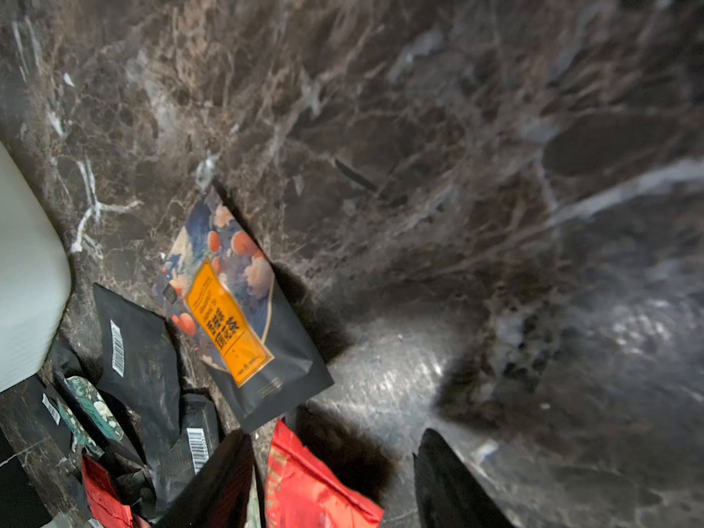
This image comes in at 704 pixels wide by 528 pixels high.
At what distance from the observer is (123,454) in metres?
0.249

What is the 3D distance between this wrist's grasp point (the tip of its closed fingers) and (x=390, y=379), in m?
0.028

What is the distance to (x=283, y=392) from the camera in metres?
0.122

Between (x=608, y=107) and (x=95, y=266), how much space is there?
25.2 centimetres

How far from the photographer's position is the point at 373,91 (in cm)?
8.5

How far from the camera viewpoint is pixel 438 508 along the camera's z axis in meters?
0.077

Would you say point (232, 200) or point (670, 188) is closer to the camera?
point (670, 188)

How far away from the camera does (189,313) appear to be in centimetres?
14.6

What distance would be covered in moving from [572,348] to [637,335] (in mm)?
13

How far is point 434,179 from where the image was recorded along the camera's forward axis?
0.277 ft

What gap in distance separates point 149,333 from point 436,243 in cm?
17.2

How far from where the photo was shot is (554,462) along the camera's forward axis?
0.092m

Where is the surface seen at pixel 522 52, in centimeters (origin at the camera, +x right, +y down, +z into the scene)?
(3.8, -4.4, 7.0)

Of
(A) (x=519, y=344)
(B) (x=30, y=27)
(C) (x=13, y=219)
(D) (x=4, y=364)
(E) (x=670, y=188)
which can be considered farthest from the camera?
(D) (x=4, y=364)

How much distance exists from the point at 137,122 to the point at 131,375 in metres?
0.153

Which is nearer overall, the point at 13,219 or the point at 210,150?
the point at 210,150

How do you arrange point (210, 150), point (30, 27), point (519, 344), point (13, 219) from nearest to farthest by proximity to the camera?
1. point (519, 344)
2. point (210, 150)
3. point (30, 27)
4. point (13, 219)

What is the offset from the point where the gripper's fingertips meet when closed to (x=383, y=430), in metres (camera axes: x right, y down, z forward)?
(0.019, 0.008, 0.022)

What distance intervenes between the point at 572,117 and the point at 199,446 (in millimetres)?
220

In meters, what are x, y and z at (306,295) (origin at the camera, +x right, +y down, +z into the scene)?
(-0.018, 0.012, 0.115)

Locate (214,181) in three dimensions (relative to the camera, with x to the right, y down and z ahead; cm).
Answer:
(-5.7, -3.2, 11.9)

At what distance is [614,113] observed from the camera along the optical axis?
6.7cm

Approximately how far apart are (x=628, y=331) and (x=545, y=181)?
0.128ft

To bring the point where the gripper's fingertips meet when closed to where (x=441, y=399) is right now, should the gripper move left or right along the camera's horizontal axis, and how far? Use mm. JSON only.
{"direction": "right", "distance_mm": 37}

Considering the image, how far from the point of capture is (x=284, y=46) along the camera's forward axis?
0.301ft

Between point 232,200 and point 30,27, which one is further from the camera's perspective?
point 30,27

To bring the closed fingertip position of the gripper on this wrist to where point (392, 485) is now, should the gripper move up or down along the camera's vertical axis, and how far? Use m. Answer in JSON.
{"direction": "down", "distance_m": 0.033}
